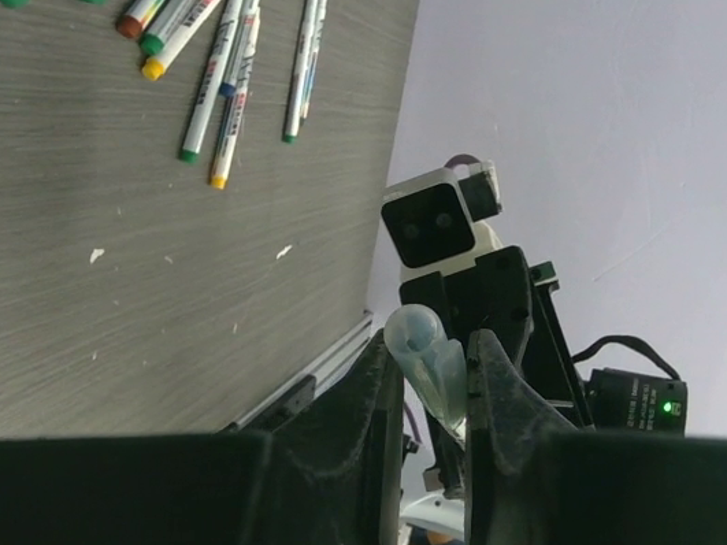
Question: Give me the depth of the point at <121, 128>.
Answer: About 34.0 cm.

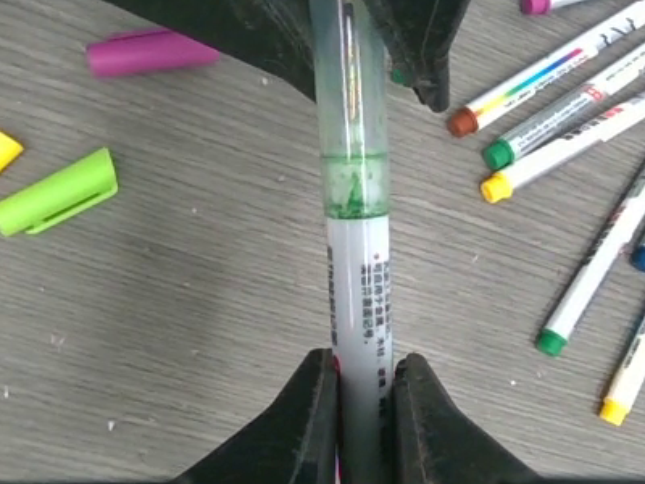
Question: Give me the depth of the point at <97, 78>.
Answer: About 24.5 cm.

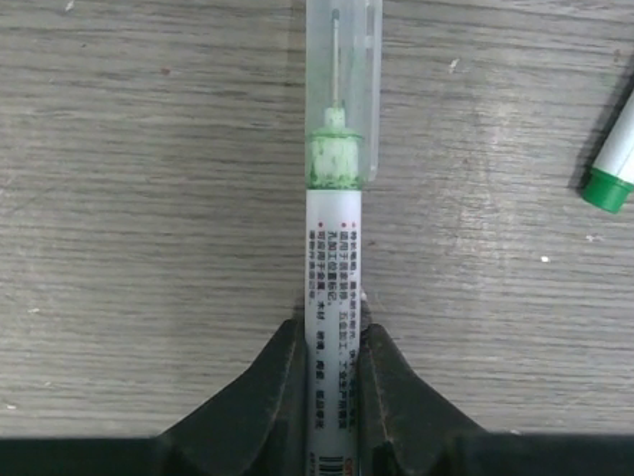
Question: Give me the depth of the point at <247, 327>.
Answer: About 15.0 cm.

